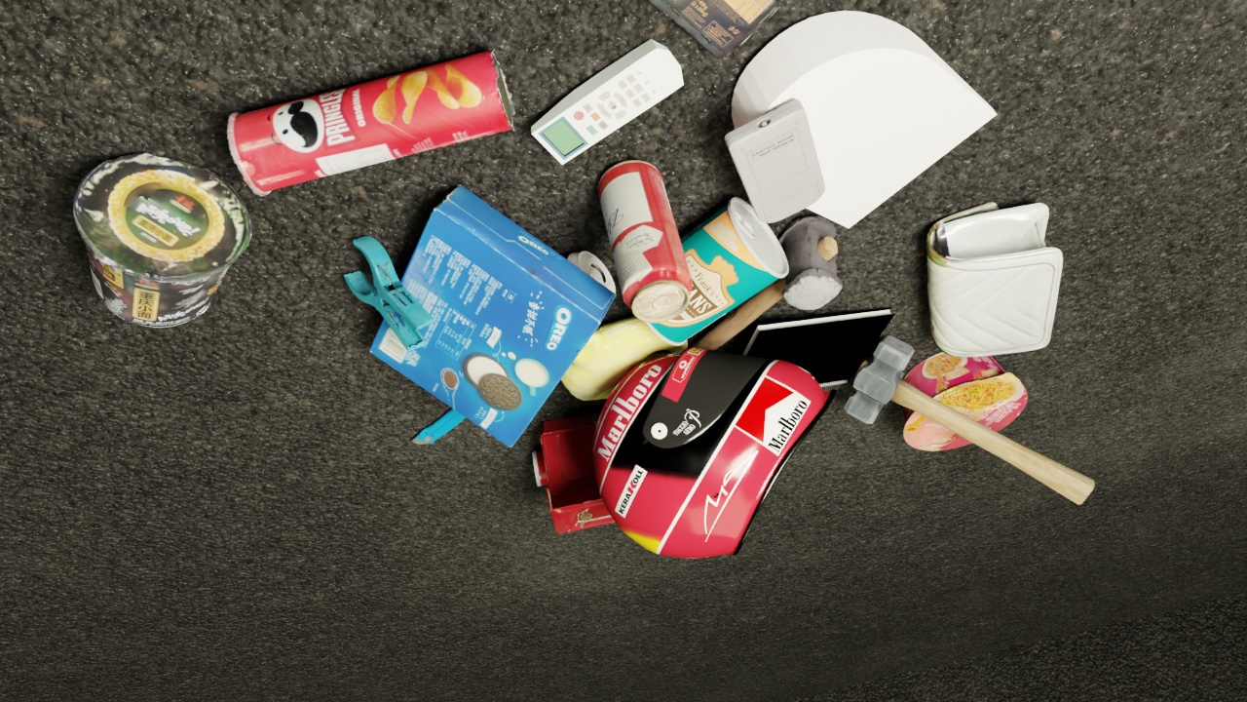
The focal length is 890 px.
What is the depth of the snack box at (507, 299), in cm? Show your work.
Edges: (409, 258), (568, 368)
Physical size across the view ≈ 20.5 cm
Size in pixels = √((568 - 409)² + (368 - 258)²) = 193 px
Depth = focal length · physical size / size in pixels = 890 · 20.5 / 193 = 94.5 cm
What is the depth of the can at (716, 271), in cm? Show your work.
Edges: (647, 325), (777, 239)
Physical size across the view ≈ 17.0 cm
Size in pixels = √((777 - 647)² + (325 - 239)²) = 156 px
Depth = focal length · physical size / size in pixels = 890 · 17.0 / 156 = 97.0 cm
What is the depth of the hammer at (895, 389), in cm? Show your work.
Edges: (873, 353), (1081, 504)
Physical size across the view ≈ 34.1 cm
Size in pixels = √((1081 - 873)² + (504 - 353)²) = 257 px
Depth = focal length · physical size / size in pixels = 890 · 34.1 / 257 = 118.1 cm
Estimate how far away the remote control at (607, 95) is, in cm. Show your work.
Edges: (542, 145), (675, 57)
Physical size across the view ≈ 14.6 cm
Size in pixels = √((675 - 542)² + (145 - 57)²) = 159 px
Depth = focal length · physical size / size in pixels = 890 · 14.6 / 159 = 81.7 cm
